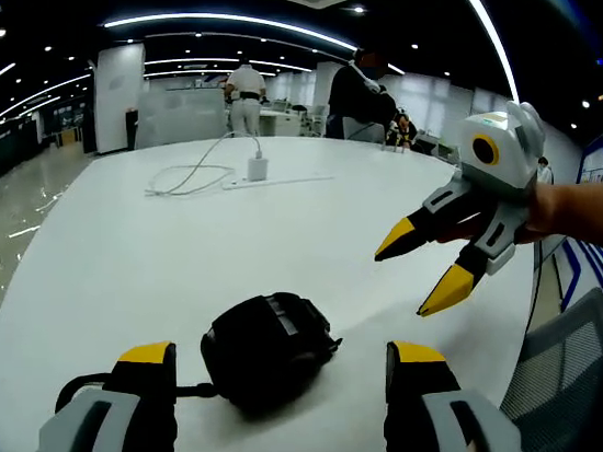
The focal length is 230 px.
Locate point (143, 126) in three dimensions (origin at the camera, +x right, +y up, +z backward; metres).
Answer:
(-0.723, 0.478, -0.821)

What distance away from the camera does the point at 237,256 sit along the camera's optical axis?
295 millimetres

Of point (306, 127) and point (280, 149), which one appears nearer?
point (280, 149)

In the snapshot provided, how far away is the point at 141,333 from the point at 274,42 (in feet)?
20.351

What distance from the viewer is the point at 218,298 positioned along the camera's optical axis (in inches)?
9.08

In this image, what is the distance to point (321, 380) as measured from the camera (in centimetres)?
16.6

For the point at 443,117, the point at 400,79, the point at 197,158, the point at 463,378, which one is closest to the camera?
the point at 463,378

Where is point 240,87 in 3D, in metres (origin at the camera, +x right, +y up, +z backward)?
(-0.709, 1.704, -2.390)

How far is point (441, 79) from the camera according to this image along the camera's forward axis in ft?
13.264

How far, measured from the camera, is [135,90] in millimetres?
3206

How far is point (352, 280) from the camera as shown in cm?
28.4

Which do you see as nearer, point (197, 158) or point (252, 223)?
point (252, 223)

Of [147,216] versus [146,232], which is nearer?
[146,232]

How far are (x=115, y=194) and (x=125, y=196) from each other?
0.045m

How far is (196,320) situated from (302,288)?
12.3 cm

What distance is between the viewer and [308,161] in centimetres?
75.9

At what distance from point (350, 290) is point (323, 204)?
0.785 feet

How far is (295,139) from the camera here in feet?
3.733

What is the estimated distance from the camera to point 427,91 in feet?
14.693

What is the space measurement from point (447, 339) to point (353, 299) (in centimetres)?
13.1

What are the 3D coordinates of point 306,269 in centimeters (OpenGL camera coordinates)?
(0.6, -5.6, -29.2)

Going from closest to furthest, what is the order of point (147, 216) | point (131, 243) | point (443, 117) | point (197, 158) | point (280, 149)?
1. point (131, 243)
2. point (147, 216)
3. point (197, 158)
4. point (280, 149)
5. point (443, 117)

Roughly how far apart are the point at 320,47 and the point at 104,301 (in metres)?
6.174
